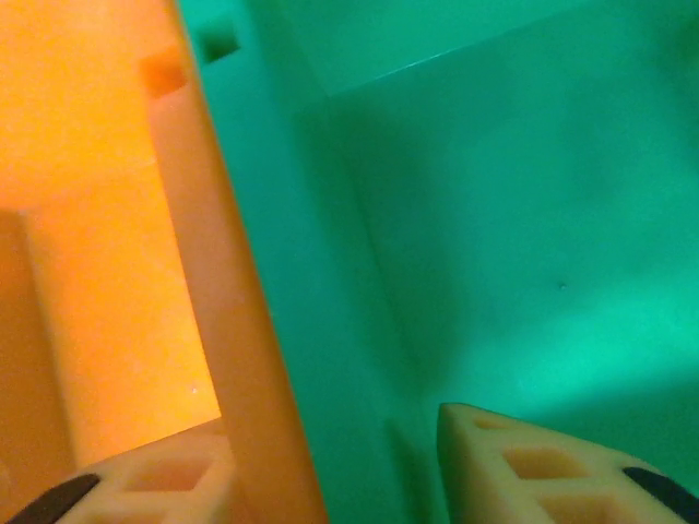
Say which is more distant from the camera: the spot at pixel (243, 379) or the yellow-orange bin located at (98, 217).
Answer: The yellow-orange bin located at (98, 217) is more distant.
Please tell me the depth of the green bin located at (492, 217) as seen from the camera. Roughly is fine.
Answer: Somewhere near 13 cm.
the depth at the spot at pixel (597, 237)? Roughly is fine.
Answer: I'd estimate 12 cm.
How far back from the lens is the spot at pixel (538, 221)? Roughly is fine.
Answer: Estimated at 13 cm.
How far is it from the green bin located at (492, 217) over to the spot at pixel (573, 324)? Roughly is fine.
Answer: Straight line: 4 cm.
